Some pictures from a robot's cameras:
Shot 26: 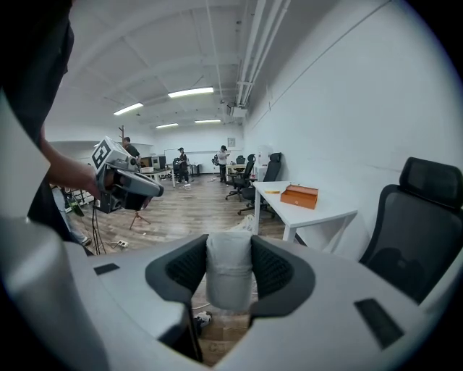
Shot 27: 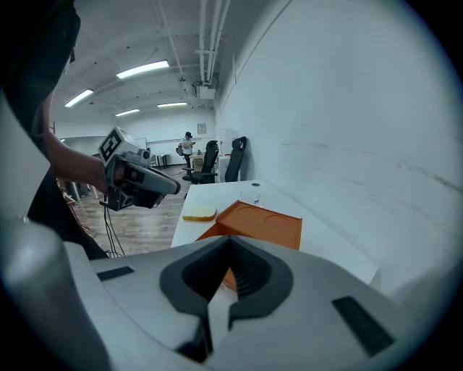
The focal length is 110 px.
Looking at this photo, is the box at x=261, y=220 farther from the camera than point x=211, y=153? no
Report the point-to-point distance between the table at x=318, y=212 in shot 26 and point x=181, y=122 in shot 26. Just about 22.0 ft.
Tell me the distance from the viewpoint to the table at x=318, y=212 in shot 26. Somewhere near 1.8 ft.
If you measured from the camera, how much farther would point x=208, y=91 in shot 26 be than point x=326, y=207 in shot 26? About 5.4 ft further away.
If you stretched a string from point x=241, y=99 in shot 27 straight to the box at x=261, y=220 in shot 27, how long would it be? I'd say 5.2 ft.
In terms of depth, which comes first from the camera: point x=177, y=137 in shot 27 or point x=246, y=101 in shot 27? The nearer one is point x=246, y=101 in shot 27.
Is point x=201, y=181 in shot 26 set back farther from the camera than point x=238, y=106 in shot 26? yes
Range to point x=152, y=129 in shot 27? I'd estimate 14.0 ft.
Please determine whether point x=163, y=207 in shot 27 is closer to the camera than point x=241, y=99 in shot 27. no
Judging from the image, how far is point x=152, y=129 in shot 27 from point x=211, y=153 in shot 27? Straight line: 15.2 ft.
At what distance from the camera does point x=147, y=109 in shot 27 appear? Roughly 12.7 ft.
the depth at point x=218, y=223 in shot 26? That's 5.7 ft.
